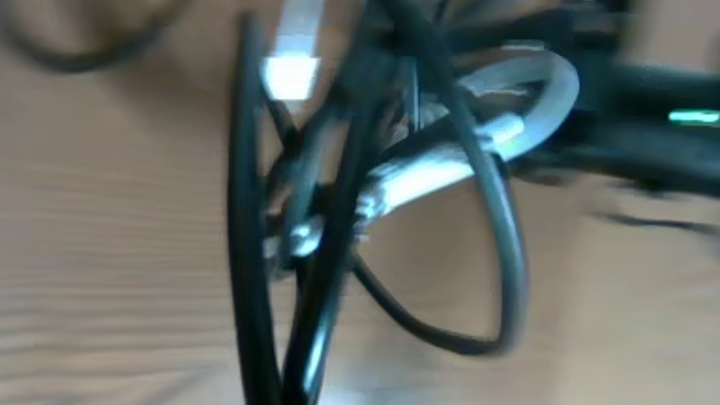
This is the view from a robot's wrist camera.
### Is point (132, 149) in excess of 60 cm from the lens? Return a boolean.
False

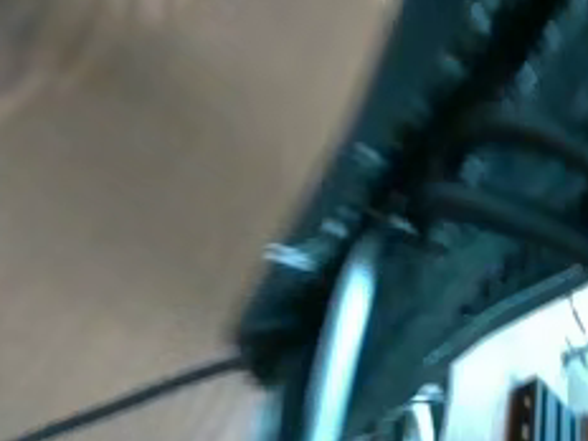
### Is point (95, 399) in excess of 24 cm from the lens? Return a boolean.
True

